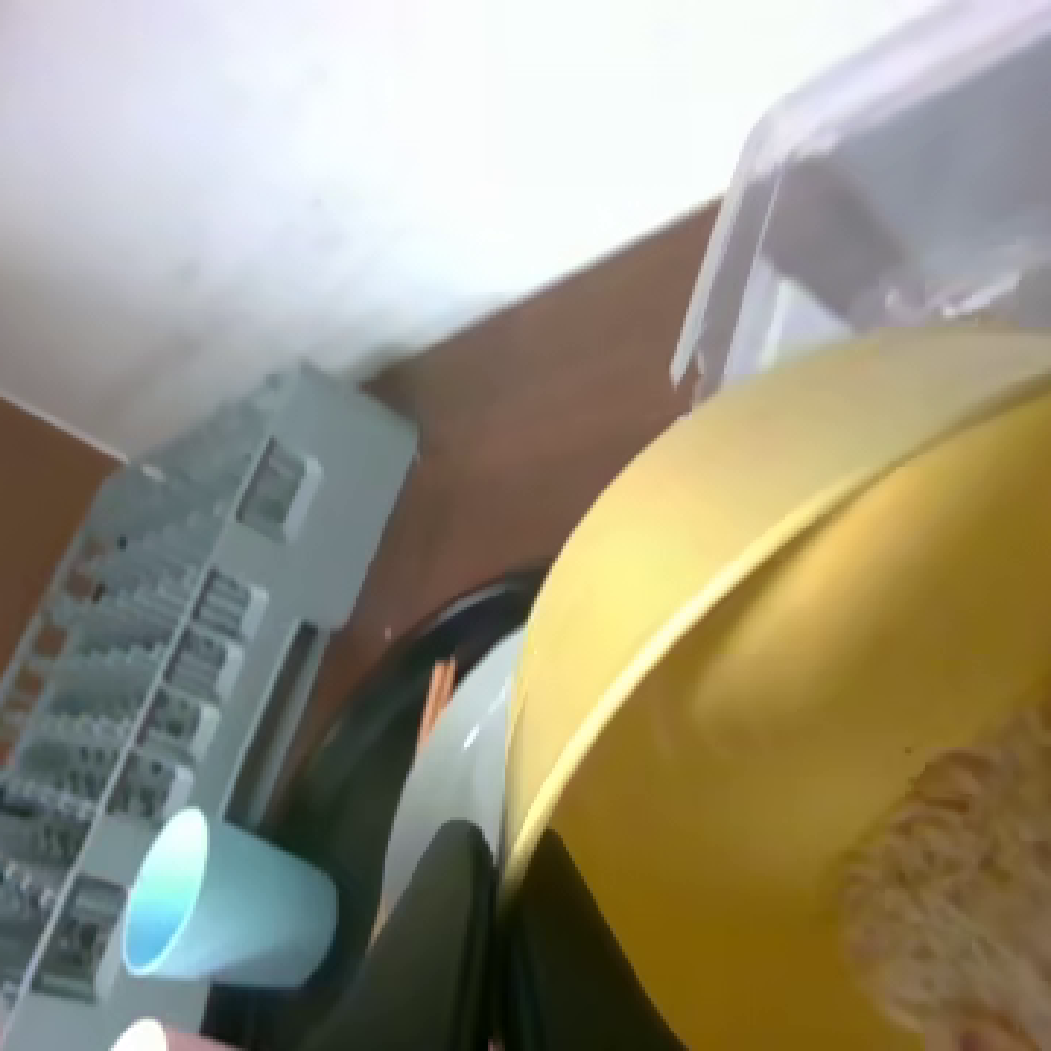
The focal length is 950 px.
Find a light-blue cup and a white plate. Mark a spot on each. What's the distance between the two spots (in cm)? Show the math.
Light-blue cup: pixel (229, 918), depth ≈ 43.2 cm
White plate: pixel (456, 778), depth ≈ 43.5 cm
Gap in the image plane ≈ 12.2 cm
Depth gap = 43.5 - 43.2 = 0.3 cm
Total distance = sqrt(gap in the image plane^2 + depth gap^2) = sqrt(12.2^2 + 0.3^2) = 12.2 cm
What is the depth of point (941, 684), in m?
0.140
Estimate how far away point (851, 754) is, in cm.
14.3
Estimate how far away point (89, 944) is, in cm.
52.3
